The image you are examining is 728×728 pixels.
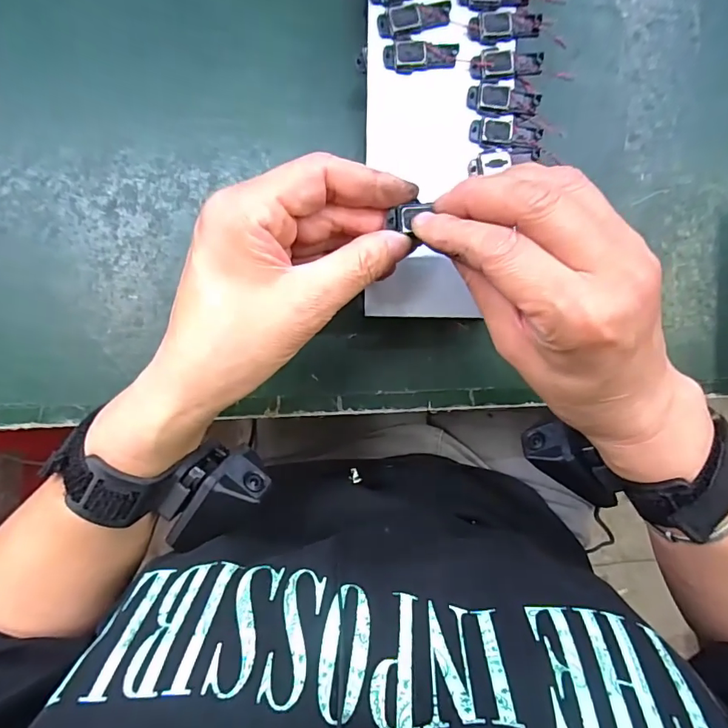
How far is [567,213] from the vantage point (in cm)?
17.9

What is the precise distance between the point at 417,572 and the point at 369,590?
0.03 metres

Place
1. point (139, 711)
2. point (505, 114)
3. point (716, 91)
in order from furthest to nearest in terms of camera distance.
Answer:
point (716, 91) → point (505, 114) → point (139, 711)

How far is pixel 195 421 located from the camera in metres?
0.21

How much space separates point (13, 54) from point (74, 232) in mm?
108

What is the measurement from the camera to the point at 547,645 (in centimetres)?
20.3

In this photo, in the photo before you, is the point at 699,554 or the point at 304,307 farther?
the point at 699,554

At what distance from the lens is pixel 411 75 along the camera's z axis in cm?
26.4

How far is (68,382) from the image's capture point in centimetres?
29.5

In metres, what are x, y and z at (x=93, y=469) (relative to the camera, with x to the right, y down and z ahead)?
(-0.121, 0.047, 0.218)

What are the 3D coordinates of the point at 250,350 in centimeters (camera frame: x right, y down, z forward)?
(-4.6, -0.6, 19.7)

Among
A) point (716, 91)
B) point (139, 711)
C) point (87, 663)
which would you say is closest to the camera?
point (139, 711)

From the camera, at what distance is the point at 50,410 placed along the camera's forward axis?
0.29 meters

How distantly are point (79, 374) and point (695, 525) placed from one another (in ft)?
1.12

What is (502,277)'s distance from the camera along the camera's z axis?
0.606 ft

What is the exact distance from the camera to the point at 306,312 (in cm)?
20.0

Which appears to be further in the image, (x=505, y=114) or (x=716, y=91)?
(x=716, y=91)

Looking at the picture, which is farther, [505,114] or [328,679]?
[505,114]

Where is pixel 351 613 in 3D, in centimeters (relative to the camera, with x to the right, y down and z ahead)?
(-0.5, 11.0, 21.3)

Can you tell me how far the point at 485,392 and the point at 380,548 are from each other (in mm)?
118

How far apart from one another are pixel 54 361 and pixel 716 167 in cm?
43.4

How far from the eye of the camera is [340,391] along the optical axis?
308mm

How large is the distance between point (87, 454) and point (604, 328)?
8.73 inches
